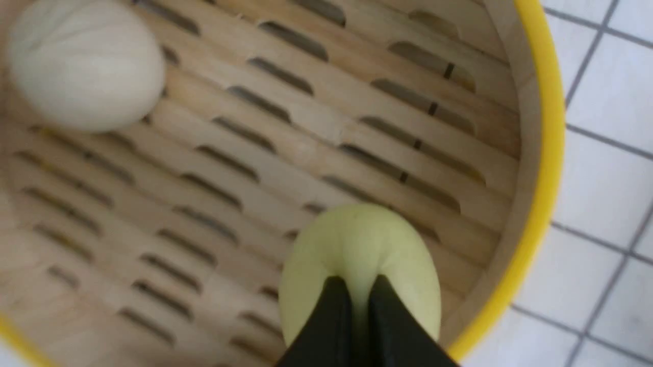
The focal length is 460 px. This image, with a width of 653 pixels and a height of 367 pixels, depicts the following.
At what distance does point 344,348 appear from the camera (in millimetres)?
84

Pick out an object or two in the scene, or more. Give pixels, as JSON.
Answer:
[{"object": "soft yellow dome", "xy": [408, 265]}]

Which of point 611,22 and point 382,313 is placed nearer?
point 382,313

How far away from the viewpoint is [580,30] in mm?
222

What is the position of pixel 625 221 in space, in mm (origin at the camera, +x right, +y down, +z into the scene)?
(139, 15, 224)

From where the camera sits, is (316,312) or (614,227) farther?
(614,227)

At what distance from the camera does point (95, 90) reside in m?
0.206

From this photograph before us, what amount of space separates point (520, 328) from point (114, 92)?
0.744 ft

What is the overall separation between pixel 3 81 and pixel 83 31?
0.093 m

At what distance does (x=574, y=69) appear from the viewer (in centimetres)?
22.4

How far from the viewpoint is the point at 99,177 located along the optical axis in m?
0.256

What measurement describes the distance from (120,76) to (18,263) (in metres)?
0.132

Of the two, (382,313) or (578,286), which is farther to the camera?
(578,286)

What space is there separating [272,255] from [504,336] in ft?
0.413

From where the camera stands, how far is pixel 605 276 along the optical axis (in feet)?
0.744

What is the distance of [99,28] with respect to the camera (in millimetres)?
202

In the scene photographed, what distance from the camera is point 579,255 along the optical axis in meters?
0.228

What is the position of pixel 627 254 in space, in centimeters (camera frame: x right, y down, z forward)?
(14.1, 3.0, 22.5)
